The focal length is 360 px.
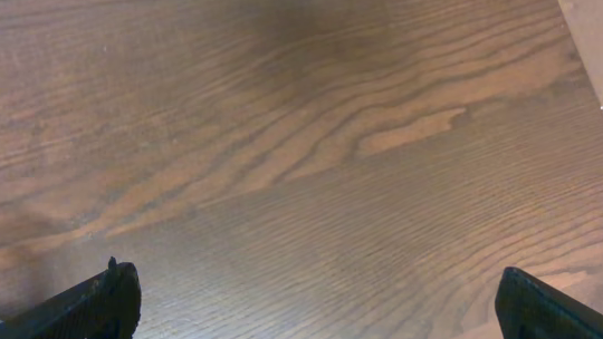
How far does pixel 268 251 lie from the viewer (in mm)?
313

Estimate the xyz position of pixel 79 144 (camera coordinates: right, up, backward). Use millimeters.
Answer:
(-183, 21, -306)

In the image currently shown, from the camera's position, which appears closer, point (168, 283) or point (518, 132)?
point (168, 283)

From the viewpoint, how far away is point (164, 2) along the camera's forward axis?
32.8cm

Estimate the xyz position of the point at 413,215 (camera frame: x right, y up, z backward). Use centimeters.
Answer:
(10.4, -4.3, -33.2)

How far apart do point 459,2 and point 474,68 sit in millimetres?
72

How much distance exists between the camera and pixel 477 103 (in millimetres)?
353

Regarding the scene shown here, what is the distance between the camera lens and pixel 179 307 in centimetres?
30.0

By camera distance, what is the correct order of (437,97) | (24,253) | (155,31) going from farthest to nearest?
1. (437,97)
2. (155,31)
3. (24,253)

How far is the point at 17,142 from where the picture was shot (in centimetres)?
30.1

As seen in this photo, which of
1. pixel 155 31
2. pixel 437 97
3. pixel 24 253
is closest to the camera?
pixel 24 253

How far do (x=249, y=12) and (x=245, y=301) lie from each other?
258mm

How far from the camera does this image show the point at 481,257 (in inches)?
13.18

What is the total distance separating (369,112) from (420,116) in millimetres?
52

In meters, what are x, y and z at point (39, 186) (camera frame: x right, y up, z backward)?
(-0.210, -0.014, -0.299)

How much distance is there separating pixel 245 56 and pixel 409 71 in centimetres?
15.8

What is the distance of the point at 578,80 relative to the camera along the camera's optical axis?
0.371 m

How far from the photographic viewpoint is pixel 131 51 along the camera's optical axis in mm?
320

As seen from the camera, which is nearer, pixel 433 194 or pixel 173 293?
pixel 173 293

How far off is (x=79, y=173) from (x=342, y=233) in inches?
8.87

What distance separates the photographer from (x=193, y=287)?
11.93 inches

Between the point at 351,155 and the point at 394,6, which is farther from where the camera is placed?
the point at 394,6

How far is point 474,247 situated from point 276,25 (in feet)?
0.919
